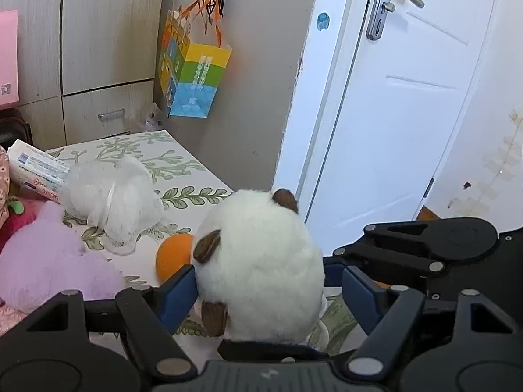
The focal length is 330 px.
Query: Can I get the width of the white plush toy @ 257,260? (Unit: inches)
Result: Approx. 2.4 in.
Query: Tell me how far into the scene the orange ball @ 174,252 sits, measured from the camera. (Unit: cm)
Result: Approx. 20.5 cm.
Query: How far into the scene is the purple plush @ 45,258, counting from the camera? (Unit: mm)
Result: Approx. 174 mm.
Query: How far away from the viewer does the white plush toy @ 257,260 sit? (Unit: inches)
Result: Approx. 5.7 in.
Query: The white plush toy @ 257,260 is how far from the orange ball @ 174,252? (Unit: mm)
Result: Approx. 82 mm.
